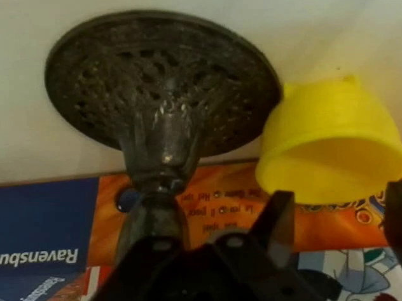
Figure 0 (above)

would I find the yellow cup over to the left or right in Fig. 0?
right
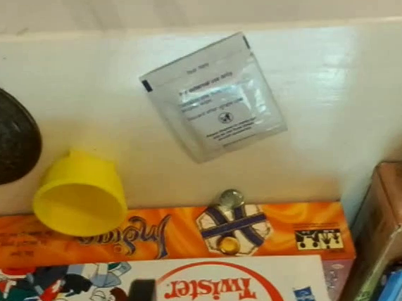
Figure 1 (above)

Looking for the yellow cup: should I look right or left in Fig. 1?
left
